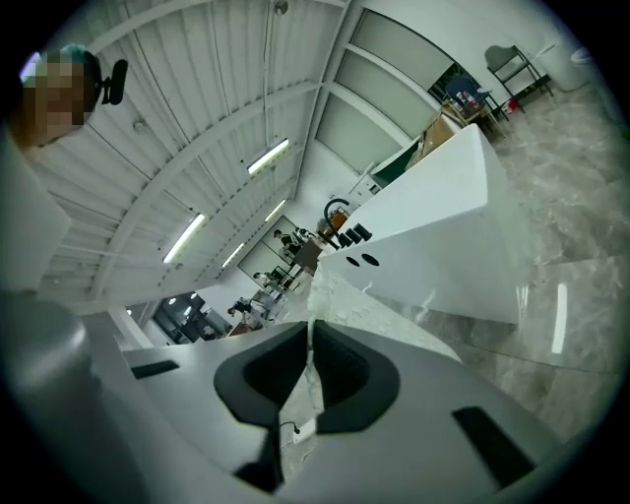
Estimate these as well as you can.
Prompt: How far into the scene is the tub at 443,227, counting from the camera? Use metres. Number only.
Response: 0.32

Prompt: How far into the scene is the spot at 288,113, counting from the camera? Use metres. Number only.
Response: 2.61

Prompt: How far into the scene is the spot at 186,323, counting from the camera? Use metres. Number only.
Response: 5.64

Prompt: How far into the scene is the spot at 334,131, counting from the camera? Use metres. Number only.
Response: 3.27

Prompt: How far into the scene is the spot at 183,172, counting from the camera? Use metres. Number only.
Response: 1.72

